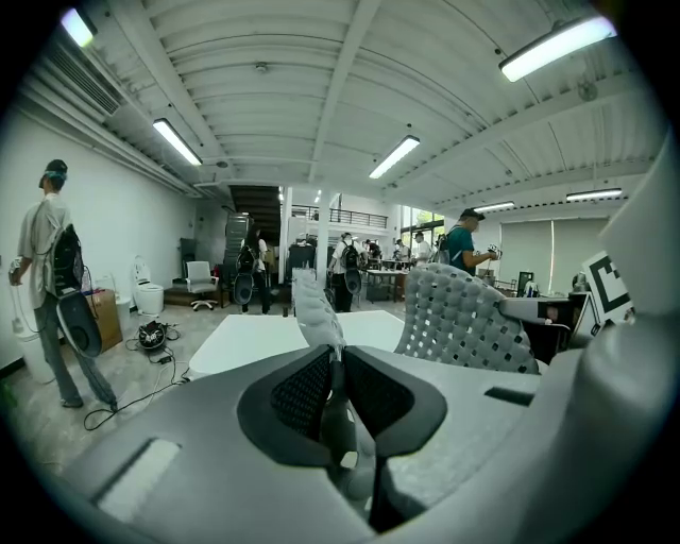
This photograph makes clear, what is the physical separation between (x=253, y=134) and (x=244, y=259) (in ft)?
6.255

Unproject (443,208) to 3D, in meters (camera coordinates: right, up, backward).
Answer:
(3.049, 1.792, -3.962)

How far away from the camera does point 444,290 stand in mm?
250

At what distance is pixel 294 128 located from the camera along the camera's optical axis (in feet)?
5.691

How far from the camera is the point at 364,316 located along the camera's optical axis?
4.773ft

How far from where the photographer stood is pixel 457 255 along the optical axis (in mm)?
1306

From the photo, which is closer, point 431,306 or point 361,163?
point 431,306

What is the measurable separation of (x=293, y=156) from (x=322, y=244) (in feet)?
6.087

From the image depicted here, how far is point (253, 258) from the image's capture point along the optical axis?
2278 mm

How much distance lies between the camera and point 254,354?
0.734 m

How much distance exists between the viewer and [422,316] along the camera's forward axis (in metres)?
0.283

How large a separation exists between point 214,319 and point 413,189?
4959 mm

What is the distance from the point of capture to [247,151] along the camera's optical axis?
216.2 cm

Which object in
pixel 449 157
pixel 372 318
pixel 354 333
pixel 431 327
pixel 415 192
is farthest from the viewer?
pixel 415 192

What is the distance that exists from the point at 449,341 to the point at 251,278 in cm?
257.4

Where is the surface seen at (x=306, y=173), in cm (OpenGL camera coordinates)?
(-67.3, 210.5, -312.7)

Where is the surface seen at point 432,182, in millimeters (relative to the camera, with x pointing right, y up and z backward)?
(2087, 1947, -2951)

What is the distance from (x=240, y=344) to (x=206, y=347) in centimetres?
19.4

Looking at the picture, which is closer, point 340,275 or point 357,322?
point 357,322

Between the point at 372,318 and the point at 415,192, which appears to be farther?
the point at 415,192

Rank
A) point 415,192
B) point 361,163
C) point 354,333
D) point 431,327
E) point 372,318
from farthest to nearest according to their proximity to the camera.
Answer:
1. point 415,192
2. point 361,163
3. point 372,318
4. point 354,333
5. point 431,327

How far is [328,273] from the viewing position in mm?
3227

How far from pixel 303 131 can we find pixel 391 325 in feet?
8.724
